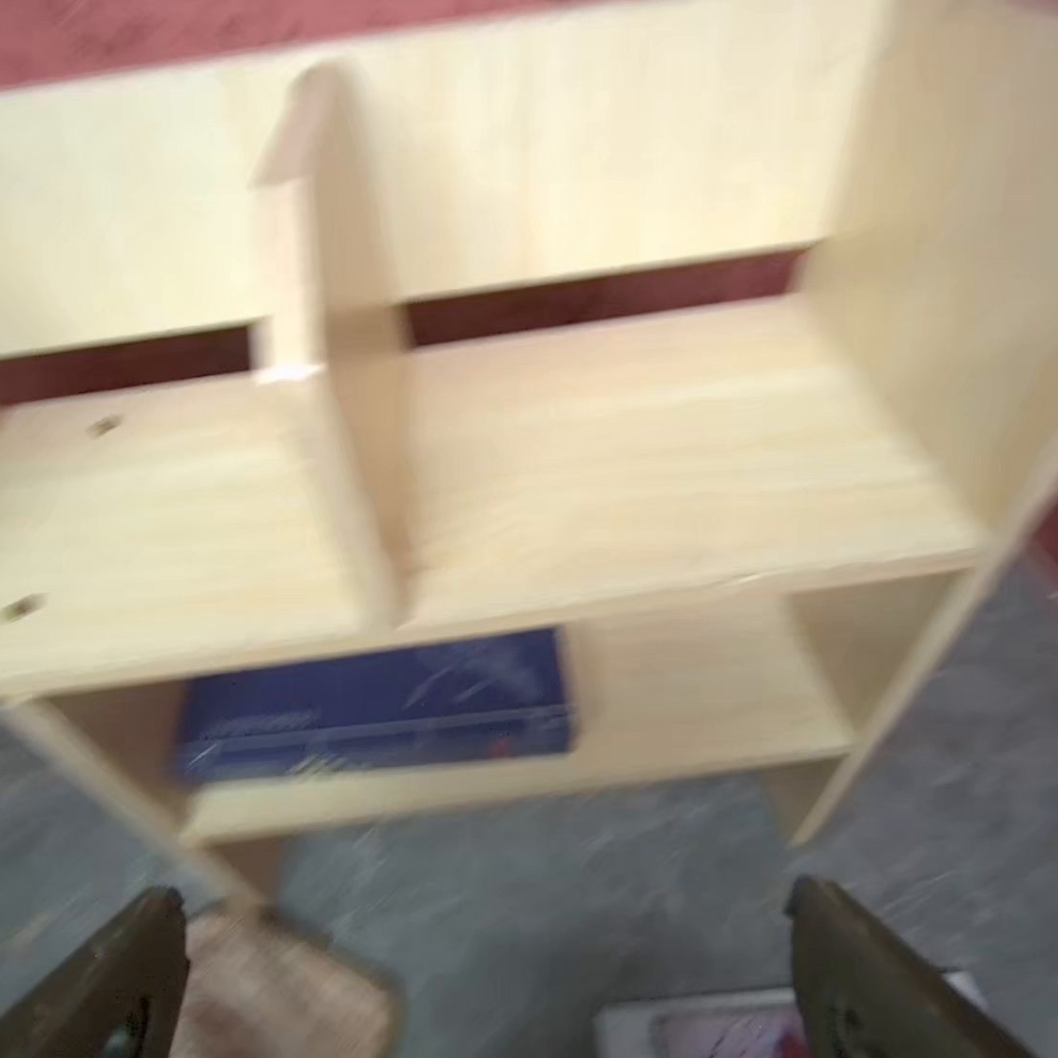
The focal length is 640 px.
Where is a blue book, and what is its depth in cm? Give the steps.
Location: (376, 711)
Edges: (180, 723), (564, 690)
Span in pixels = sqrt((564 - 180)^2 + (723 - 690)^2) = 385 px
Physical span ≈ 18.1 cm
Depth = focal length * physical span / span in pixels = 640 * 18.1 / 385 = 30.1 cm
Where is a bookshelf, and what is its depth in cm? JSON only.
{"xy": [565, 445], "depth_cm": 25.3}
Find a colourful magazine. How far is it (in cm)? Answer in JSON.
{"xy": [713, 1055], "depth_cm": 32.2}
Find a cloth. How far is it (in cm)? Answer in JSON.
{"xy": [288, 1026], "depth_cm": 34.2}
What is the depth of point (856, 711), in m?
0.297
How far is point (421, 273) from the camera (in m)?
0.270
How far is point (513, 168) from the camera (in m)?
0.245
